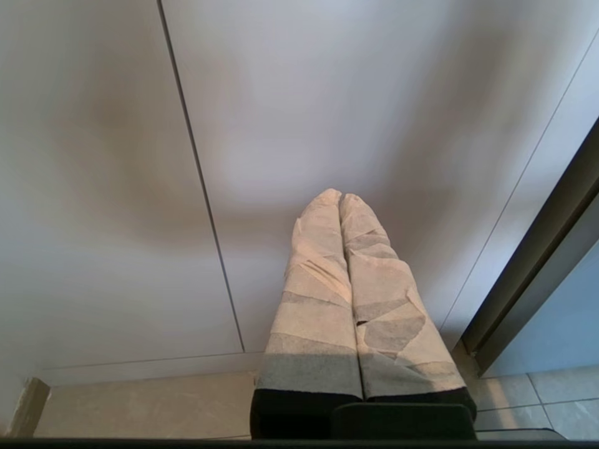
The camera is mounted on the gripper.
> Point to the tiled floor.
(153, 405)
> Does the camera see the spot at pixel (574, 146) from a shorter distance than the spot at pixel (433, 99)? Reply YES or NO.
NO
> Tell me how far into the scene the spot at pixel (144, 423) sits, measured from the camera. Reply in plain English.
The scene depth at the spot at pixel (144, 423) is 943 mm.
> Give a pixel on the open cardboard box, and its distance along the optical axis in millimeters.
This image doesn't seem to have an open cardboard box in it.
